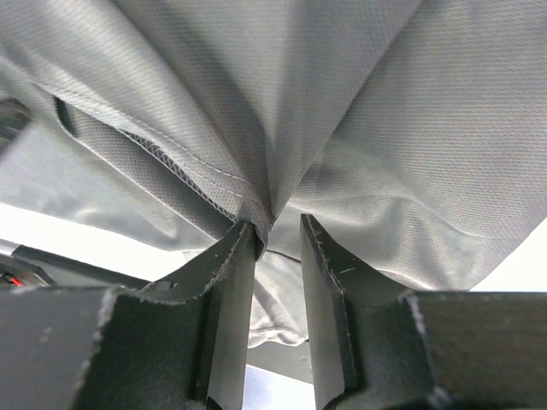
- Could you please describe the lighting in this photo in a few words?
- Bright, with some overexposed white areas.
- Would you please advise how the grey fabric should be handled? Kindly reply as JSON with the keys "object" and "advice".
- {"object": "grey fabric", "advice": "Pinch a raised fold gently, lift slowly and avoid snagging or pulling hard on the seam."}
- Tell me the distance between the camera and the surface at column 165, row 382.
- 5cm
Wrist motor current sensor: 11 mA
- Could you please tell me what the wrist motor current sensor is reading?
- The wrist motor current sensor reads 11 mA.
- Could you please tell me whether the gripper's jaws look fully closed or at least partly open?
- The gripper's jaws are partly open, with a gap between their tips.
- Which of the spot @ column 171, row 166 or the surface at column 468, row 114 is the shorter distance from the camera?
- The surface at column 468, row 114
- I'd like the distance from the camera to the surface at column 307, row 14.
- 11cm
